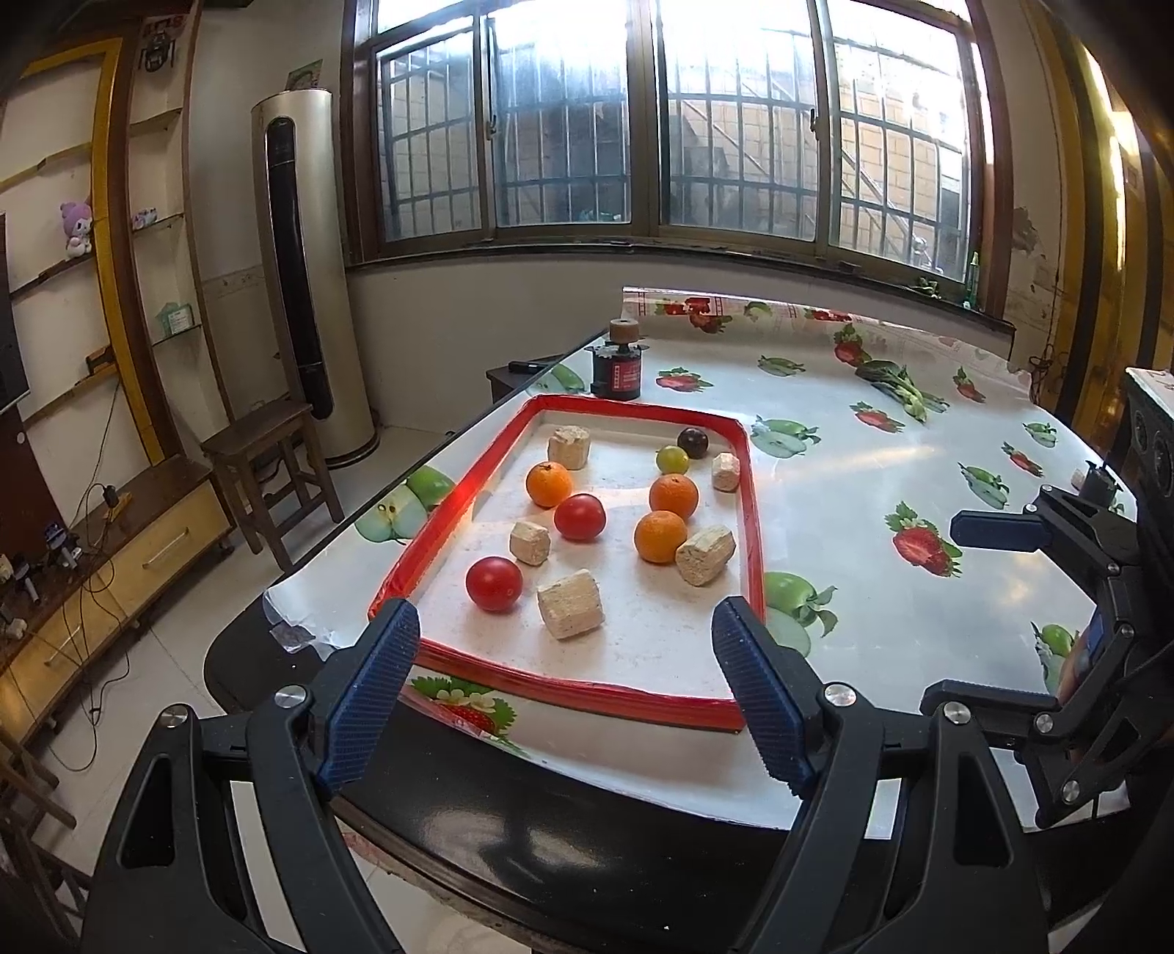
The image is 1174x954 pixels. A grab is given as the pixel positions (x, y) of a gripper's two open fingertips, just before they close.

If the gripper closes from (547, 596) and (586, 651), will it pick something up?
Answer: Yes

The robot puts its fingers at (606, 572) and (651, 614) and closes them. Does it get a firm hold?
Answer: No

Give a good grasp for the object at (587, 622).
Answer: [[519, 625], [621, 619]]

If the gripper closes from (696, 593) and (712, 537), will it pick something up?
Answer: Yes

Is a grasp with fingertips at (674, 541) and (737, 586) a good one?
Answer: No

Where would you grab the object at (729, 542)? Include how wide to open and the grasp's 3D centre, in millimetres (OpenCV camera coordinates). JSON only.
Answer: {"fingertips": [[672, 583], [690, 532]], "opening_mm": 52, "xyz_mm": [76, 48, 281]}

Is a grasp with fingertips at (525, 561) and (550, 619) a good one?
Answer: No

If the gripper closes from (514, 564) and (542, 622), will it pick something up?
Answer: No

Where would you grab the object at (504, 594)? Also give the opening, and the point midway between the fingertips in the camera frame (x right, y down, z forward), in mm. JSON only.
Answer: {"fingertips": [[462, 622], [525, 572]], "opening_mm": 53, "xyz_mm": [-40, 67, 257]}

